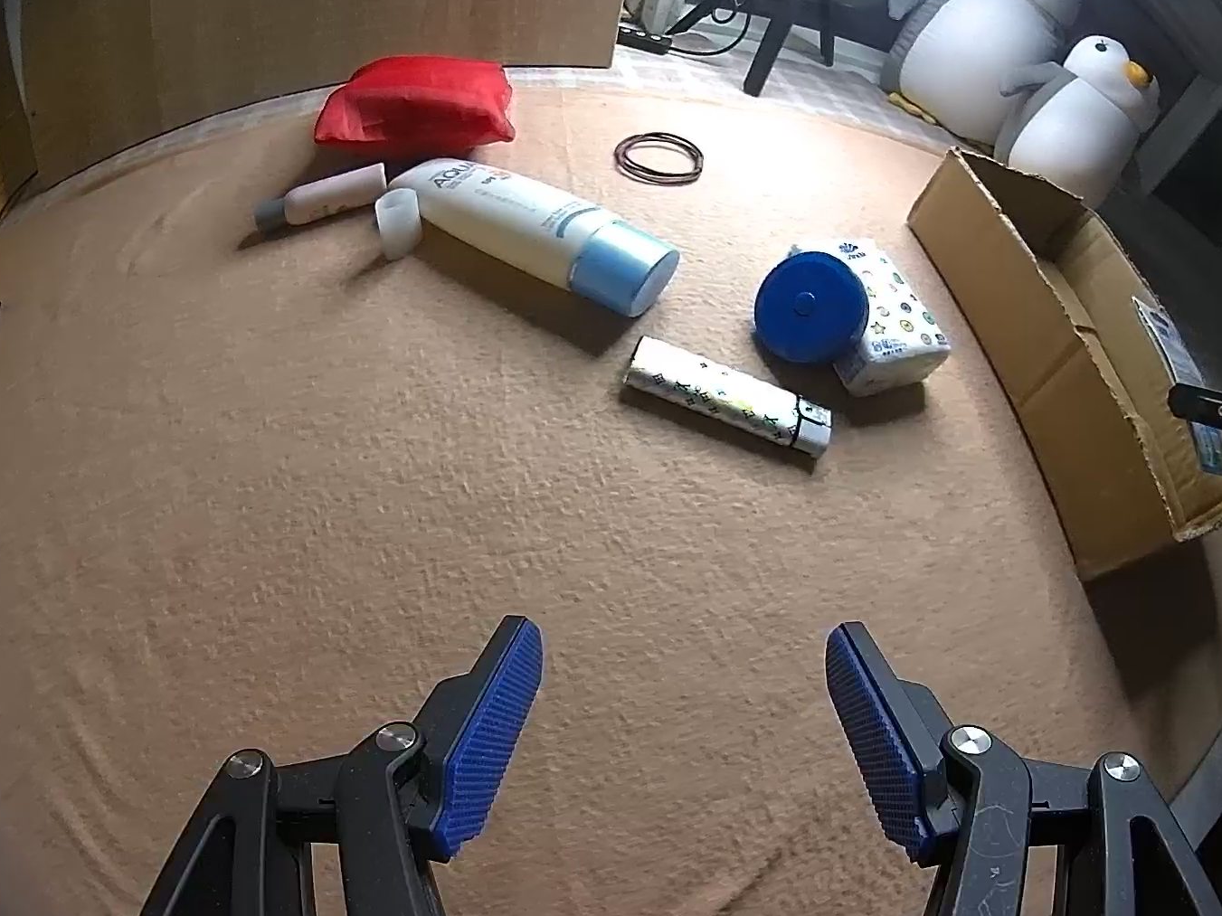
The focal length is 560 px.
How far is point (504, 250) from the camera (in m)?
0.207
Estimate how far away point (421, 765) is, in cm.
7.0
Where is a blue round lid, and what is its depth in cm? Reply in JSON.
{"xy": [809, 313], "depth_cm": 21.8}
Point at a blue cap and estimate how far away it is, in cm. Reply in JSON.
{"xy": [623, 269], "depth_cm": 20.2}
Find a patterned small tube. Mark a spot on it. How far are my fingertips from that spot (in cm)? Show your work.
Where the fingertips would meet: at (683, 623), depth ≈ 13.1 cm
Patterned small tube: at (728, 395), depth ≈ 20.6 cm
Forward = object depth − fingertip depth = 20.6 − 13.1 = 7.5 cm
Right of the fingertips ≈ 1.7 cm
Down from the fingertips ≈ -6.6 cm
Total distance = √(forward² + right² + down²) = √(7.5² + 1.7² + (-6.6)²) = 10.1 cm
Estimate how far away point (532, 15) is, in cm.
28.7
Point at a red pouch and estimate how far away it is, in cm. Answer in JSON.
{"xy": [407, 105], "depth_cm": 20.3}
